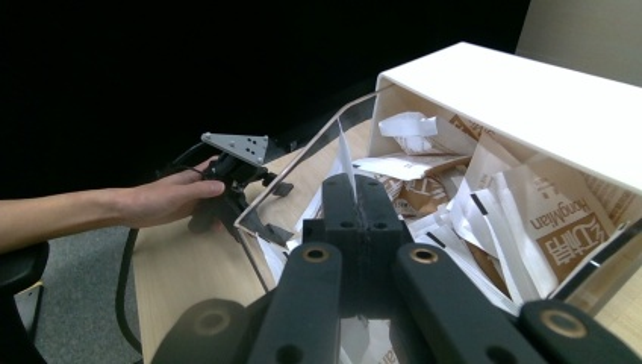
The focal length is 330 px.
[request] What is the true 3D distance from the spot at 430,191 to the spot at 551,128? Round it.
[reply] 6cm
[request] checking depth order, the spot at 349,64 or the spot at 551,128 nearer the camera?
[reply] The spot at 551,128
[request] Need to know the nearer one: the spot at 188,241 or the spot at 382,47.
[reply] The spot at 188,241
